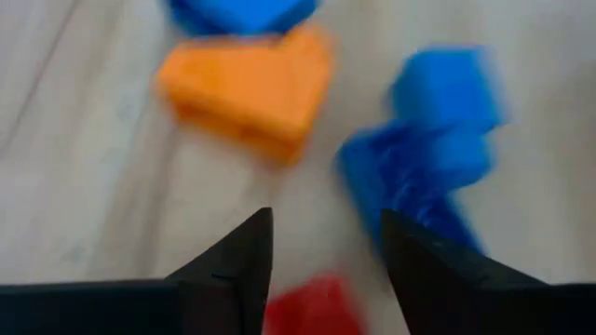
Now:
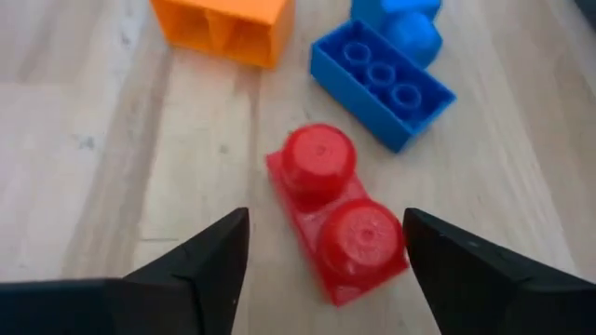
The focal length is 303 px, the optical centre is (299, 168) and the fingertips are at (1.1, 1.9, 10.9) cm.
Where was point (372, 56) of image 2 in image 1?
[410, 173]
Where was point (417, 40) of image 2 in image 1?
[463, 165]
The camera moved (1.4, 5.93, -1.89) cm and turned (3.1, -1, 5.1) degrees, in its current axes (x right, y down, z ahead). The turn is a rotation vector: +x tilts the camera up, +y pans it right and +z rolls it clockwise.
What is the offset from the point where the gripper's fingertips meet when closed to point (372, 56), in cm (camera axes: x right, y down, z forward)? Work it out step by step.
Match in image 1: (410, 173)
Lens distortion: small
Corrected for the turn = (410, 173) rotated by (-3.1, 1, -5.1) degrees = (417, 179)
Parallax in y = 179 - 56 = 123 px
Pixels from centre = 179 - 168 = 11 px
Depth = (focal length * move down - pixels from centre * move ahead) / parallax = (303 * 5.93 - 11 * (-1.89)) / 123 = (1796.79 - (-20.79)) / 123 = 1817.58 / 123 = 14.8 cm
Right of the camera = (x - centre x) * depth / focal length = (372 - 299) * 14.8 / 303 = 3.6 cm
Down from the camera = (y - centre y) * depth / focal length = (56 - 168) * 14.8 / 303 = -5.5 cm
From the fingertips = (right, down, depth) - fingertips = (3.6, -5.5, 14.8) - (1.1, 1.9, 10.9) = (2.5, -7.4, 3.9) cm
If I closed now, would that point be between the fingertips? no
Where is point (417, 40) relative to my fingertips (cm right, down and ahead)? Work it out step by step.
Match in image 1: (463, 165)
Lens distortion: small
Corrected for the turn = (463, 165) rotated by (-3.1, 1, -5.1) degrees = (470, 166)
Parallax in y = 166 - 40 = 126 px
Pixels from centre = 166 - 168 = -2 px
Depth = (focal length * move down - pixels from centre * move ahead) / parallax = (303 * 5.93 - (-2) * (-1.89)) / 126 = (1796.79 - 3.78) / 126 = 1793.01 / 126 = 14.2 cm
Right of the camera = (x - centre x) * depth / focal length = (417 - 299) * 14.2 / 303 = 5.5 cm
Down from the camera = (y - centre y) * depth / focal length = (40 - 168) * 14.2 / 303 = -6.0 cm
From the fingertips = (right, down, depth) - fingertips = (5.5, -6.0, 14.2) - (1.1, 1.9, 10.9) = (4.4, -7.9, 3.3) cm
If I closed now, would that point be between the fingertips? no
